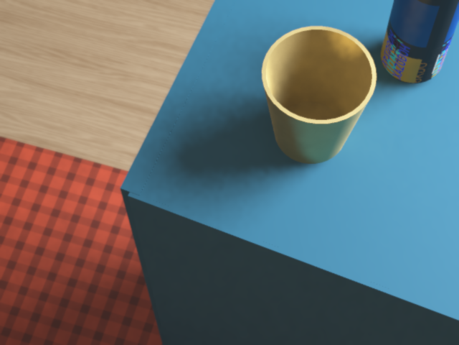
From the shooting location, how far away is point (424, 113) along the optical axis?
2.522ft

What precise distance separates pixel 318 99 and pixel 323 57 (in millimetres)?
53

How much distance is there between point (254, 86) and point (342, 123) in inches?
5.15

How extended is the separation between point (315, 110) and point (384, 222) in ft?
0.367

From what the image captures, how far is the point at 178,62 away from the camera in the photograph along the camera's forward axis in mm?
2797

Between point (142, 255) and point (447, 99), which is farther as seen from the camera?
point (142, 255)

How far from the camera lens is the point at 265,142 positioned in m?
0.758

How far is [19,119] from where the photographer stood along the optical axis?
8.907ft

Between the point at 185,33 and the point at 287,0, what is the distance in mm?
2051

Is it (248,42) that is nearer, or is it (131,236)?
(248,42)

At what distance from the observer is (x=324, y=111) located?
76.6cm

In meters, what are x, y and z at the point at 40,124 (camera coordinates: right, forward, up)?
(-0.556, 2.707, 0.140)

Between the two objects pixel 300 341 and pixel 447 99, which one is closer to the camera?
pixel 447 99

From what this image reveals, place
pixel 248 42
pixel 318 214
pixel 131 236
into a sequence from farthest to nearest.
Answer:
pixel 131 236 > pixel 248 42 > pixel 318 214

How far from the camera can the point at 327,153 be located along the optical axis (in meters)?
0.730

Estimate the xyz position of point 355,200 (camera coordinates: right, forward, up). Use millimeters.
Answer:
(101, 734, -23)

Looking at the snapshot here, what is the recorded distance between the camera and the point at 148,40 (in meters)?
2.833

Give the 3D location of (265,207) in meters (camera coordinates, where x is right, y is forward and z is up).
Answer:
(0.029, 0.732, -0.028)

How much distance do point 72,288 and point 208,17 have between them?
830mm

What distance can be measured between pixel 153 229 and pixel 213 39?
173 mm

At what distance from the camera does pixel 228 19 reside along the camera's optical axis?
81.1 cm

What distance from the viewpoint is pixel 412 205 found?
28.83 inches

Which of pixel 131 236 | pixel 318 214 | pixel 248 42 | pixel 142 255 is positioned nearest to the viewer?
pixel 318 214
